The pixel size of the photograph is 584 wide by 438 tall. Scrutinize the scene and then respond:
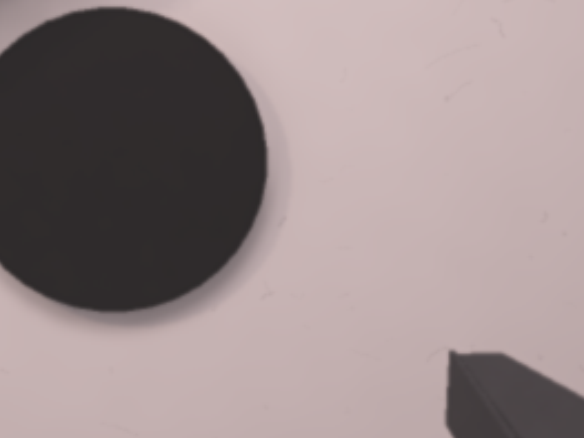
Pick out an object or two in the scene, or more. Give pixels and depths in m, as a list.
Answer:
- coaster (112, 158): 0.319 m

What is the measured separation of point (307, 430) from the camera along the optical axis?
35.3cm

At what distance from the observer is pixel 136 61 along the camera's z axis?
12.32 inches

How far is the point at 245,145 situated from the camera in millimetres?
323

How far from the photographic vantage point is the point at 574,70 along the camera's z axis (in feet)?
1.10

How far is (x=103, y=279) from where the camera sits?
1.076 feet

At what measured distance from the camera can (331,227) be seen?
0.34m

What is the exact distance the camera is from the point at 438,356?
352 mm
